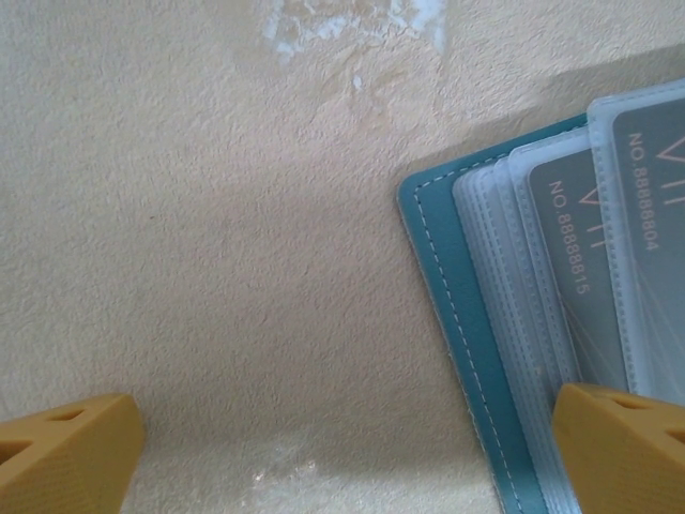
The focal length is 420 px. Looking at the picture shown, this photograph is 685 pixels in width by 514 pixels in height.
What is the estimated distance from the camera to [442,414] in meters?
0.10

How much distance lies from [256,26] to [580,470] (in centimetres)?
11.8

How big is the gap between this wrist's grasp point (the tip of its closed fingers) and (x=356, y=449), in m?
0.02

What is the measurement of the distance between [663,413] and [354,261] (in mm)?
65

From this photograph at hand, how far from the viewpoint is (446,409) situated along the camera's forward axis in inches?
4.03

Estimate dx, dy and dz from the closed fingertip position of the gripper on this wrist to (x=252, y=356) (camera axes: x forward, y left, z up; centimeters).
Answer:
(0.4, 2.1, 1.0)

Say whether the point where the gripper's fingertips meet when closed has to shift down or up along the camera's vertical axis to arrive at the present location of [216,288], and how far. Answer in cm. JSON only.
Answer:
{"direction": "up", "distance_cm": 2.6}

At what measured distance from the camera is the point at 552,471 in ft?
0.32

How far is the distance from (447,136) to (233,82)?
1.99 inches

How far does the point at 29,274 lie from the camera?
0.305 ft

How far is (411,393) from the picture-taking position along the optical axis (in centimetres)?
10.1

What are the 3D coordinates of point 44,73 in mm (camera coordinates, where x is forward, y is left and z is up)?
(90, 64, 39)

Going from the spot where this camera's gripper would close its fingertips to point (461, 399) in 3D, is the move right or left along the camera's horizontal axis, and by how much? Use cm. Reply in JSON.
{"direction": "right", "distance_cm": 3.0}

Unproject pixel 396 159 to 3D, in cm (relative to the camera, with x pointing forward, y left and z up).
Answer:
(9.7, -1.4, 2.2)

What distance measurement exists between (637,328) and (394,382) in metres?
0.06

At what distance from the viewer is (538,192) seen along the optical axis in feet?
0.30

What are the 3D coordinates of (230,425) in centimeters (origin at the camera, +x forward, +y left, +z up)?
(9.9, 2.6, -4.1)

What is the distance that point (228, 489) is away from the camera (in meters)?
0.10

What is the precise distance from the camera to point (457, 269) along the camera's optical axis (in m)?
0.10

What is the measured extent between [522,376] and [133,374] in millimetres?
90

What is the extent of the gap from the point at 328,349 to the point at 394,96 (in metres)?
0.06

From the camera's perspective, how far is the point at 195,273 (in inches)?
3.76
